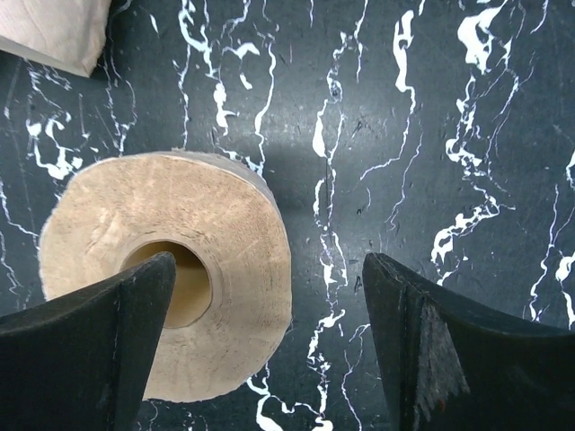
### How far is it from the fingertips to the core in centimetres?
4.3 centimetres.

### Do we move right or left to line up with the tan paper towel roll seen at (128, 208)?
Left.

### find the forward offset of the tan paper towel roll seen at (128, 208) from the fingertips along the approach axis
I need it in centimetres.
1.5 centimetres.

